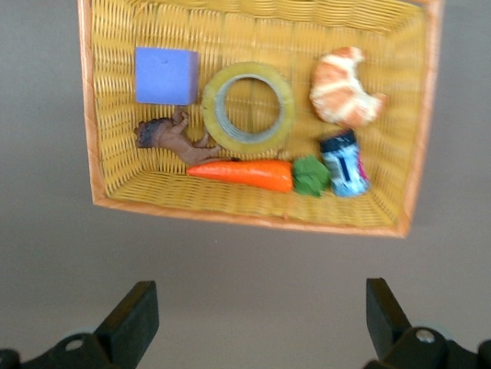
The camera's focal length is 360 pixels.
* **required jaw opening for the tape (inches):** 4
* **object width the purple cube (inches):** 3
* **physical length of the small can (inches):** 3
